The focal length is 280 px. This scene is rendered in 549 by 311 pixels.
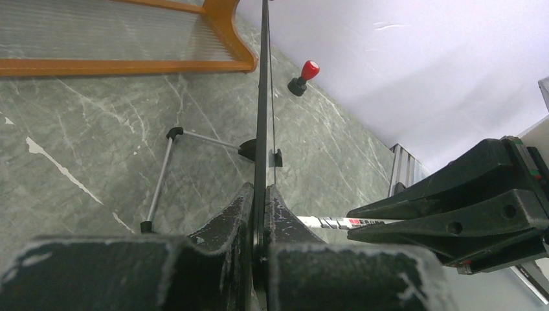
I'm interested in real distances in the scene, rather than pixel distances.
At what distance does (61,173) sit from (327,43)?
0.667 meters

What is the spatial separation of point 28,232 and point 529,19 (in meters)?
0.856

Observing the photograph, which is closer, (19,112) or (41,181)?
(41,181)

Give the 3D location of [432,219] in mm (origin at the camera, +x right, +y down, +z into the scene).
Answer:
(113, 44, 197)

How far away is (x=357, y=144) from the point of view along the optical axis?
0.660 metres

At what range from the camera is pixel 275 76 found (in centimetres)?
63.8

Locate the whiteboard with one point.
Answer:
(262,97)

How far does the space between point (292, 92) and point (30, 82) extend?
46.0 centimetres

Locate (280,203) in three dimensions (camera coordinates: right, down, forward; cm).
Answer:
(0.3, 1.9, 11.4)

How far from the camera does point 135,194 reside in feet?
0.989

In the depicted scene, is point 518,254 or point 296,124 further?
point 296,124

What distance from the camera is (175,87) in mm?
435

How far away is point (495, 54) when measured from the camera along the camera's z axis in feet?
1.969

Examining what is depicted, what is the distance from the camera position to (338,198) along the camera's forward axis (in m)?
0.493

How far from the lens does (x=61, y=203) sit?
258 mm

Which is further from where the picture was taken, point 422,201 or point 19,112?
point 19,112

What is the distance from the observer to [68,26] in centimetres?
39.0

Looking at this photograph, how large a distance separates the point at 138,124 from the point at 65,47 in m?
0.145
